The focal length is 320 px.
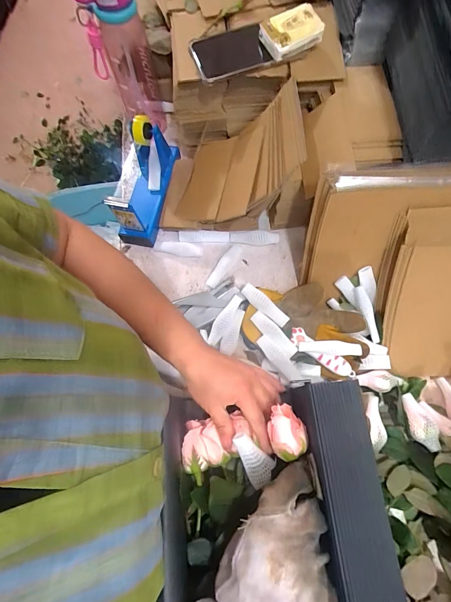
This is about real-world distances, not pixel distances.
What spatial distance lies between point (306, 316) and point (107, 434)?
15.47 inches

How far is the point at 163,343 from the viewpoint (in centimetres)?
36.8

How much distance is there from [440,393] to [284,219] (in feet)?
1.29

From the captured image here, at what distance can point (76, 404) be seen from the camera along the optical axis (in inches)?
7.48

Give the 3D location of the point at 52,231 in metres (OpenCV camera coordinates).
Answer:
(-0.165, -0.066, 0.301)

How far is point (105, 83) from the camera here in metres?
1.78

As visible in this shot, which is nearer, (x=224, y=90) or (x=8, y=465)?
(x=8, y=465)

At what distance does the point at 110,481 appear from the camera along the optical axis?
7.57 inches

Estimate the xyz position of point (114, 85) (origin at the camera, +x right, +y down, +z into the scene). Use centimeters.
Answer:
(-61.5, -119.4, 175.9)

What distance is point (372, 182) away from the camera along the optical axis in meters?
0.41

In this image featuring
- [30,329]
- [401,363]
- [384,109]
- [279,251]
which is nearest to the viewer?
[30,329]

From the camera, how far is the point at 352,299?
0.52 m

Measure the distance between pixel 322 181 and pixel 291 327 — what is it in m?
0.23

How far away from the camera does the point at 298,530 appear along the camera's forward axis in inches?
11.04

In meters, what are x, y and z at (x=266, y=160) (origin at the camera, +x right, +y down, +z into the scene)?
(0.061, -0.208, 0.468)

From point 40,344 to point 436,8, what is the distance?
54.1 cm

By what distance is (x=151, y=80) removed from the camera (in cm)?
62.4

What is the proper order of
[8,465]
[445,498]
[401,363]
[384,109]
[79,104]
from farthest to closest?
[79,104]
[401,363]
[384,109]
[445,498]
[8,465]

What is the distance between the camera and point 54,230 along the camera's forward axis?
30.4 centimetres

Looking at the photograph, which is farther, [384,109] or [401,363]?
[401,363]

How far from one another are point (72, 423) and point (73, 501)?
0.132 feet

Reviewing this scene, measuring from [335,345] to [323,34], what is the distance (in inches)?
18.07

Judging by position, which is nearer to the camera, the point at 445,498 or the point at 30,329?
the point at 30,329
